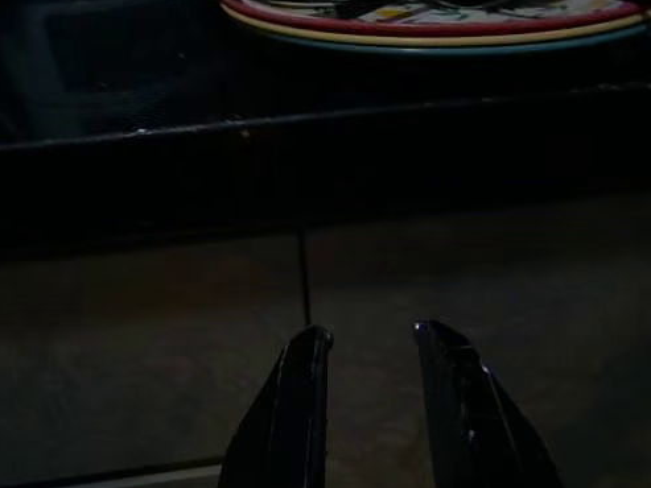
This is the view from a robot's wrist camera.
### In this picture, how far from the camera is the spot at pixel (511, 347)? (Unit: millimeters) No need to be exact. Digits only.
309

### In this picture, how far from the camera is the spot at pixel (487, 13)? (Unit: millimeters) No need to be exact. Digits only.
236

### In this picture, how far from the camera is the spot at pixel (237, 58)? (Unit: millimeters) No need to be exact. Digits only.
249

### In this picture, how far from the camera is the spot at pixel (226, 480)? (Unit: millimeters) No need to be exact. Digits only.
72

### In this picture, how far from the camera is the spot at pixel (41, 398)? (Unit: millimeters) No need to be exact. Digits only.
291

